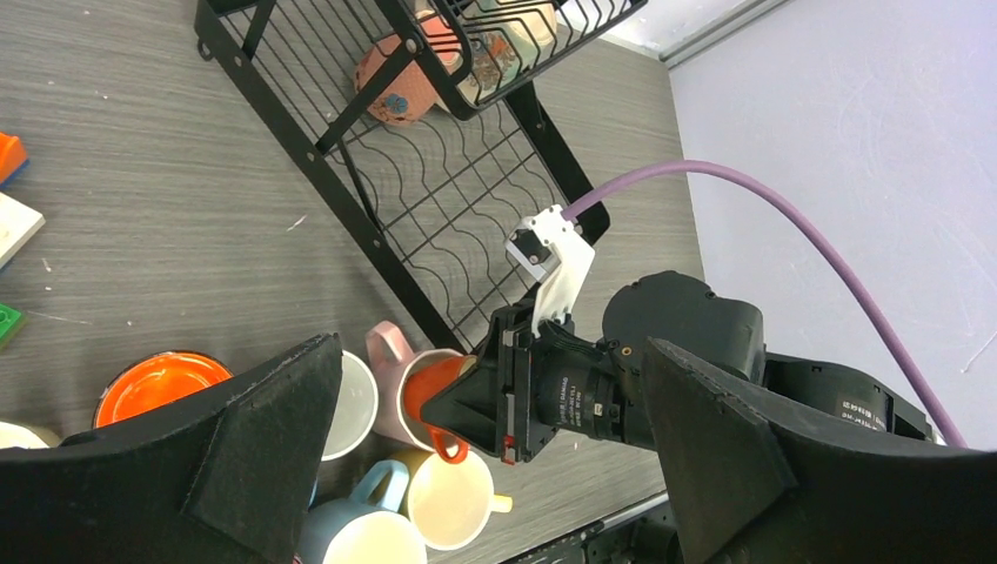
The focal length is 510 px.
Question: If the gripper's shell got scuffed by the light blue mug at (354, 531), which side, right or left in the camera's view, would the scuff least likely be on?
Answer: right

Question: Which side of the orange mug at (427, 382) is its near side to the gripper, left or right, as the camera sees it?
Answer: right

